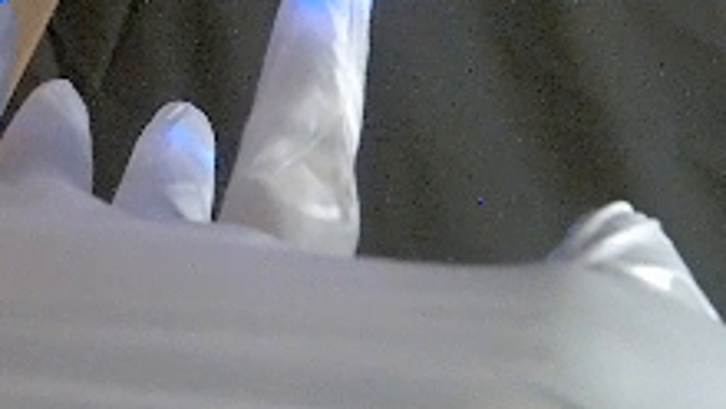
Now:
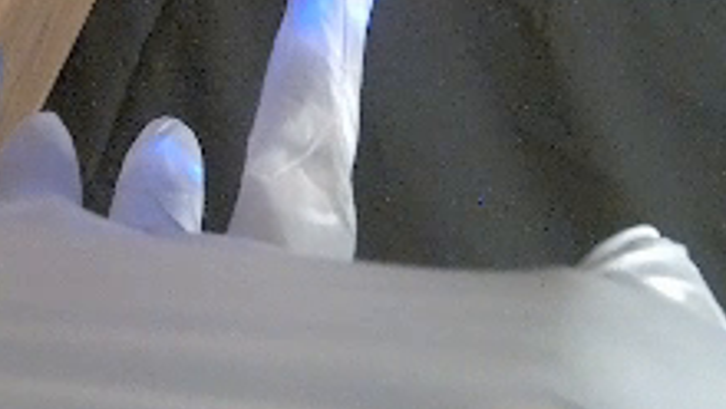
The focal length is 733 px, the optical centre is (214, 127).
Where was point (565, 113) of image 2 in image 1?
[558, 39]
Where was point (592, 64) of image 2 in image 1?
out of view
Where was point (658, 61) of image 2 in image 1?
out of view
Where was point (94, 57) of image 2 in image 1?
out of view
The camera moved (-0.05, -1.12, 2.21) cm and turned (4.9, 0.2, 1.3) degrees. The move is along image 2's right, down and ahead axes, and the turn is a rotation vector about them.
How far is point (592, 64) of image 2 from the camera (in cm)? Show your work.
Match in image 1: out of view, so can't triangulate
Depth ≈ 60.3 cm
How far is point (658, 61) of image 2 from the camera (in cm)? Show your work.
Match in image 1: out of view, so can't triangulate
Depth ≈ 60.3 cm
